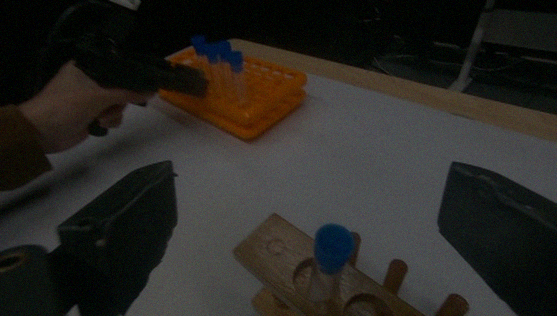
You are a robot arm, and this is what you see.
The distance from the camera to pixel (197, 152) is 14.3 in.
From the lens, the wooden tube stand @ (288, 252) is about 6.1 in away.
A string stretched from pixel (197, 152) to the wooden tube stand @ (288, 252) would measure 9.5 in.
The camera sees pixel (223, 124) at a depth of 14.5 in.
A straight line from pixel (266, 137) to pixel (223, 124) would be 2.2 in long.
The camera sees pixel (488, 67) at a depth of 64.8 in.
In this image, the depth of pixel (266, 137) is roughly 14.7 in.
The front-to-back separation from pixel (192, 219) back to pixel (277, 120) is 4.4 in.
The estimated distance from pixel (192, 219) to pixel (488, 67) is 77.7 in.
